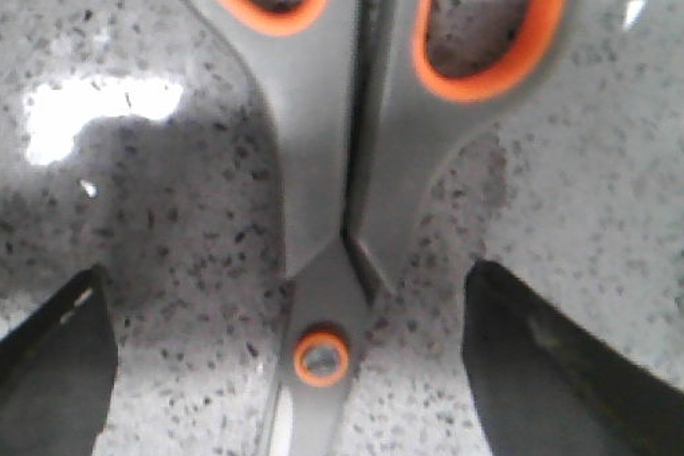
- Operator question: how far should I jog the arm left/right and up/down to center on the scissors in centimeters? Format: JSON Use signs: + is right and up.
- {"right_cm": 1.2, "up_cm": 2.6}
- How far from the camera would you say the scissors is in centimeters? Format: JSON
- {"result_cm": 11.8}
